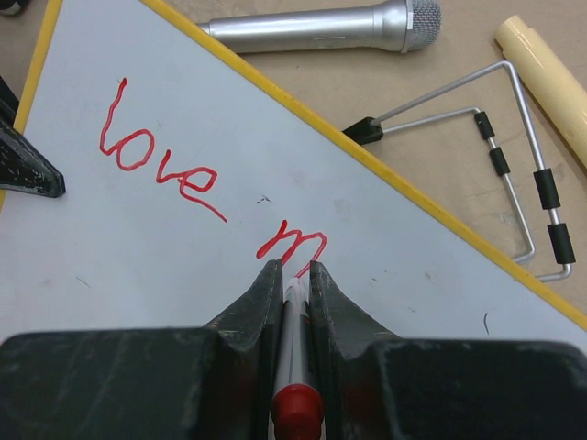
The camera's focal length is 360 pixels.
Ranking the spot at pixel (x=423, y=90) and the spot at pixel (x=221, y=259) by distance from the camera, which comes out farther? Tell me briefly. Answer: I'd go with the spot at pixel (x=423, y=90).
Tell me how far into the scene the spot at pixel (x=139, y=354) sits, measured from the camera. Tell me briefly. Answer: Approximately 0.033 meters.
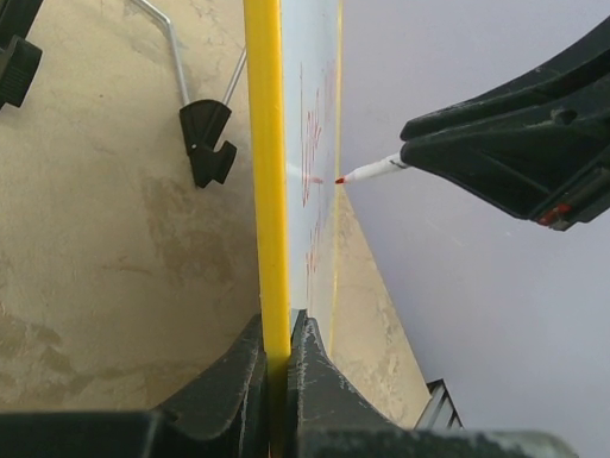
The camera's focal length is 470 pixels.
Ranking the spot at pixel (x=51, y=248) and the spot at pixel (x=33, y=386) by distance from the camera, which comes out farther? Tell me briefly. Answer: I'd go with the spot at pixel (x=51, y=248).
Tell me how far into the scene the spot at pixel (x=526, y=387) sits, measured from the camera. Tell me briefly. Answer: Approximately 0.600 meters.
